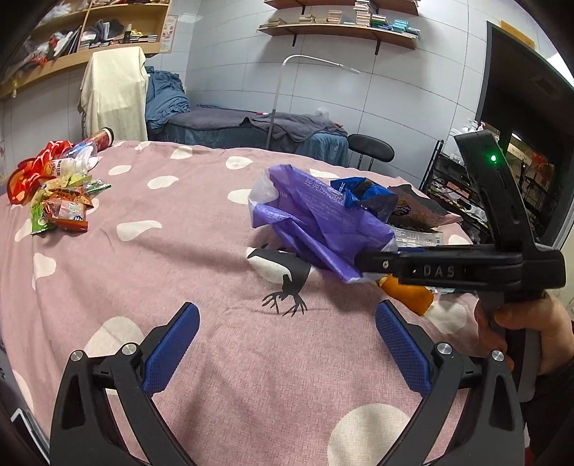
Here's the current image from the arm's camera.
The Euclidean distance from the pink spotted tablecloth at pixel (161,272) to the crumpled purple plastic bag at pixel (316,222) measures 16.0 centimeters.
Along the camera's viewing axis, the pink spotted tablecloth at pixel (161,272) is 19.2 centimeters out.
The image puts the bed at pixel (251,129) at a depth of 95.8 centimeters.
